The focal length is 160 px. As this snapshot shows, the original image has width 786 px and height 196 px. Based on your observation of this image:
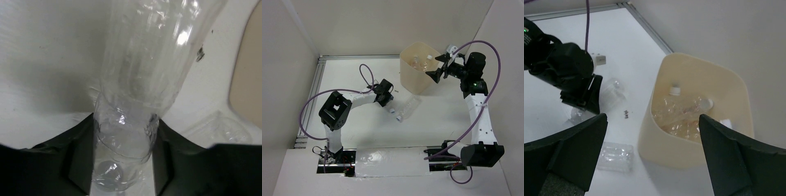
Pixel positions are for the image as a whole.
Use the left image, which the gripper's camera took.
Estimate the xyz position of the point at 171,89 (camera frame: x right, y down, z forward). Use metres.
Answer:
(0.045, -0.011, 0.179)

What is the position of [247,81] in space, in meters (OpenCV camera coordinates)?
(0.145, -0.022, 0.198)

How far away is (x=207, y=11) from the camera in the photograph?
151 mm

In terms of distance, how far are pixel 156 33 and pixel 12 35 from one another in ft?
0.344

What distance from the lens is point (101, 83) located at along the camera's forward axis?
0.463ft

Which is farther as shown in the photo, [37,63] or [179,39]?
[179,39]

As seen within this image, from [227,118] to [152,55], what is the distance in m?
0.202

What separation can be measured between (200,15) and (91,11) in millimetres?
102

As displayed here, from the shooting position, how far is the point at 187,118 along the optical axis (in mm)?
223

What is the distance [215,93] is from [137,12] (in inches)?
6.28

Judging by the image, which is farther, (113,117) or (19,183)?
(113,117)

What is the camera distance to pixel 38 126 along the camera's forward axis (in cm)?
13.7

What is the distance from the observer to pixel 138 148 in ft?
0.519

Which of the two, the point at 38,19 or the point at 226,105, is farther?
the point at 226,105

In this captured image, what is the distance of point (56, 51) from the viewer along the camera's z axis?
0.116 m

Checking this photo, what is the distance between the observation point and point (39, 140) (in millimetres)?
145

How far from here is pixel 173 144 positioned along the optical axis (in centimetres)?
7.8
